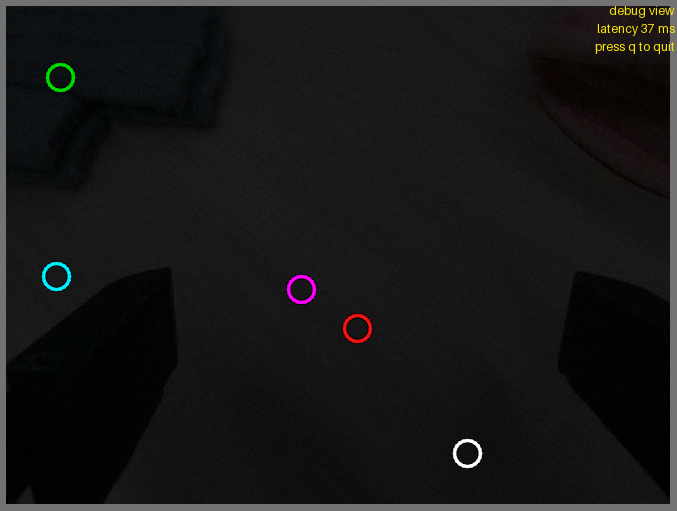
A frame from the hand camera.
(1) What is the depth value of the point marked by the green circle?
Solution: 14.4 centimeters
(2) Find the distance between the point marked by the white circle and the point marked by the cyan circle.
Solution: 12.2 centimeters
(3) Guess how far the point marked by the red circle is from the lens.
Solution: 12.3 centimeters
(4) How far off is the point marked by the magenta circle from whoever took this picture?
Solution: 12.8 centimeters
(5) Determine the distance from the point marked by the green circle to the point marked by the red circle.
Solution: 12.6 centimeters
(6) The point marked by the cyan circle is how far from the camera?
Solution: 12.8 centimeters
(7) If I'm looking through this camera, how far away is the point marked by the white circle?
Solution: 11.0 centimeters
